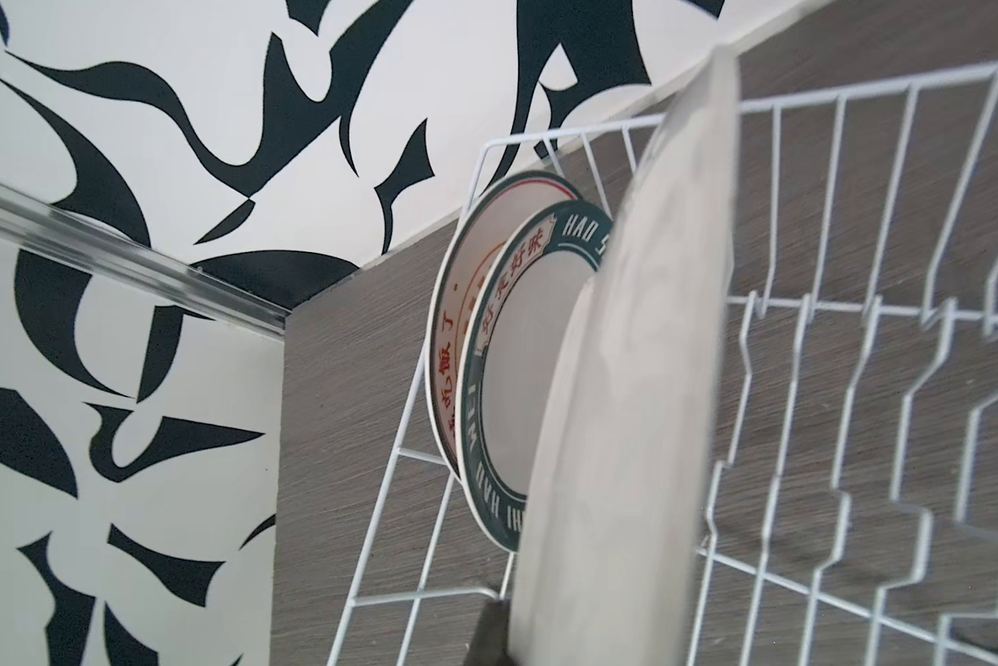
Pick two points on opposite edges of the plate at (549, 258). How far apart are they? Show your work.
Actual size ≈ 14.5 cm
Opposite edges: (471, 509), (561, 203)
Size in pixels = √((561 − 471)² + (509 − 203)²) = 319 px
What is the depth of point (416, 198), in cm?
49.9
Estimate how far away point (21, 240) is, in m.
0.430
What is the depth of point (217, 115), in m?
0.390
